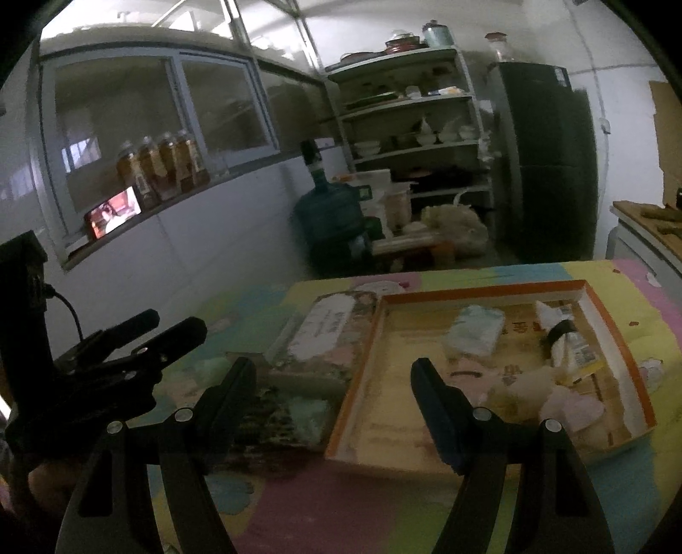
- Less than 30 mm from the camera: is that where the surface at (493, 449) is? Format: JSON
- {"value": false}
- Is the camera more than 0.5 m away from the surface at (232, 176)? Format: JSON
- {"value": true}
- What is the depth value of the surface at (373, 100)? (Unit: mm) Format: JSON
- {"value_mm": 1463}
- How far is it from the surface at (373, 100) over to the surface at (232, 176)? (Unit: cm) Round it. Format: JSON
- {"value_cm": 136}
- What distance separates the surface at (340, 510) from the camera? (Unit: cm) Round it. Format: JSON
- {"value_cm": 16}
